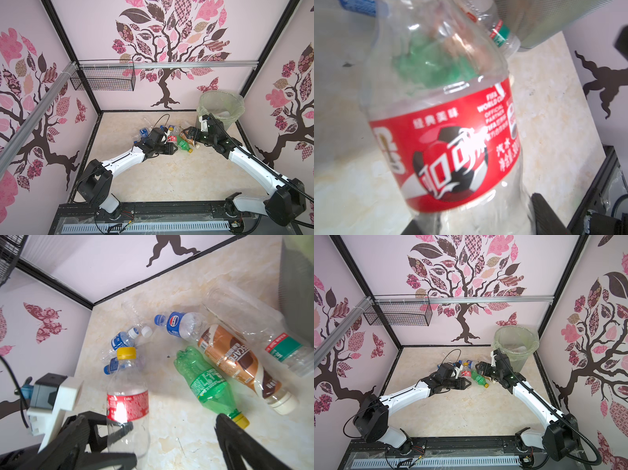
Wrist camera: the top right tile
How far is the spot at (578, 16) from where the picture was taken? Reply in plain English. I'd say 24.4 cm.
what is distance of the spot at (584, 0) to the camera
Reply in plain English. The spot at (584, 0) sits about 20.8 cm away.
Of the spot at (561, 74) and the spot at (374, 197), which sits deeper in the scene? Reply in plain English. The spot at (561, 74) is the farther one.
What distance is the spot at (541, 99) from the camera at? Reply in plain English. About 36.3 cm from the camera.
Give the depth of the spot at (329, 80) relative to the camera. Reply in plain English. Looks like 18.2 cm.
